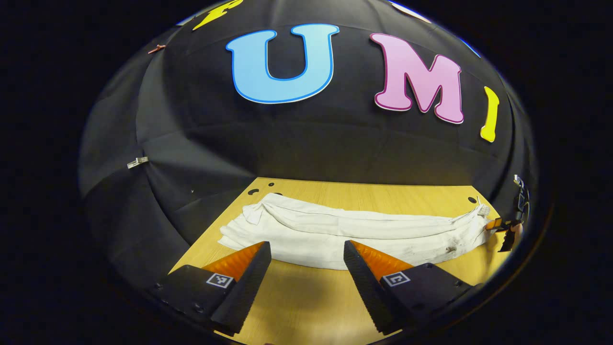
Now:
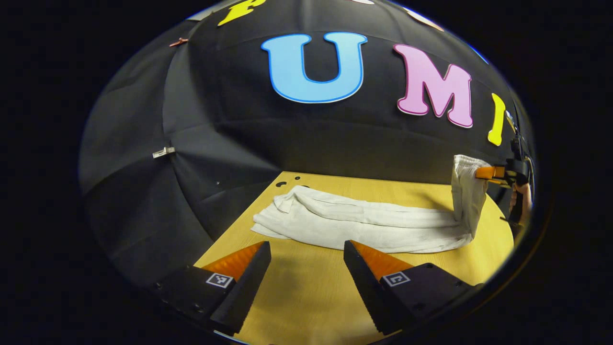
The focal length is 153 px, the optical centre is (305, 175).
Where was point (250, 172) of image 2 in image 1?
[222, 179]
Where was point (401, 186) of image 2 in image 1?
[383, 189]
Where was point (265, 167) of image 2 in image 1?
[237, 174]
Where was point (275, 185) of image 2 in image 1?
[247, 192]
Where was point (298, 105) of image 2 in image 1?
[263, 107]
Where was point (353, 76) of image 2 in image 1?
[321, 70]
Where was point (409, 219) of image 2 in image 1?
[391, 229]
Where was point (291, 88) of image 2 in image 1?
[254, 88]
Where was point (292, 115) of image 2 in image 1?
[258, 118]
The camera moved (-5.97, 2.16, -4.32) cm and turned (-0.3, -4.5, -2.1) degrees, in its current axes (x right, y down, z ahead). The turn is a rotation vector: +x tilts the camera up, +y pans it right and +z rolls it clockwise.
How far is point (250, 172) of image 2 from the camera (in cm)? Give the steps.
Same point in image 1: (222, 179)
Lens distortion: too large to triangulate
Estimated depth ≈ 68.4 cm
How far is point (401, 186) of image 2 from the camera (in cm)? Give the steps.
Same point in image 1: (383, 189)
Lens distortion: too large to triangulate
Estimated depth ≈ 55.3 cm
